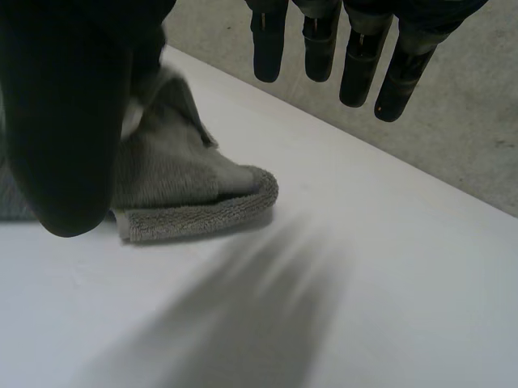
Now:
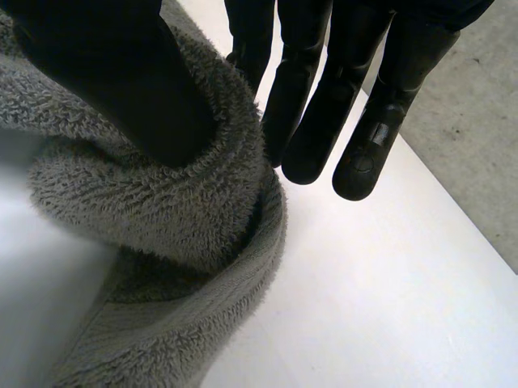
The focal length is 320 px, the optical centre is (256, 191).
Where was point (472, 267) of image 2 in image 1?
[450, 214]
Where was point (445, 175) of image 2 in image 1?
[396, 148]
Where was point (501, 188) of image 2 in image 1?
[444, 141]
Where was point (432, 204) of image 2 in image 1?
[394, 176]
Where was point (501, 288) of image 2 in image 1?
[482, 222]
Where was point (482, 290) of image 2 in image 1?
[466, 229]
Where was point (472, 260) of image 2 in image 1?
[447, 208]
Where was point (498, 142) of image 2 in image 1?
[423, 106]
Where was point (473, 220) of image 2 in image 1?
[436, 175]
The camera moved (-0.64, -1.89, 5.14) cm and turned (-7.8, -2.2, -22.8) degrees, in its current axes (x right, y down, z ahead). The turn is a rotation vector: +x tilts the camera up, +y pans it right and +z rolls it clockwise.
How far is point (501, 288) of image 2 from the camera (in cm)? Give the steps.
Match in image 1: (482, 222)
Lens distortion: small
With the camera's turn undone = (482, 222) rotated by (7.8, 2.2, 22.8) degrees = (474, 268)
Disparity in x = 474 − 501 = -27 px
Pixels from centre = 474 − 256 = 218 px
Depth = (focal length × move right − pixels from centre × move ahead) ÷ disparity = (320 × (-0.64) − 218 × 5.14) ÷ (-27) = (-204.8 − 1120.52) ÷ (-27) = -1325.32 ÷ (-27) = 49.1 cm
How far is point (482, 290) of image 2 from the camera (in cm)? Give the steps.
Match in image 1: (466, 229)
Lens distortion: small
With the camera's turn undone = (466, 229) rotated by (7.8, 2.2, 22.8) degrees = (455, 267)
Disparity in x = 455 − 482 = -27 px
Pixels from centre = 455 − 256 = 199 px
Depth = (focal length × move right − pixels from centre × move ahead) ÷ disparity = (320 × (-0.64) − 199 × 5.14) ÷ (-27) = (-204.8 − 1022.86) ÷ (-27) = -1227.66 ÷ (-27) = 45.5 cm
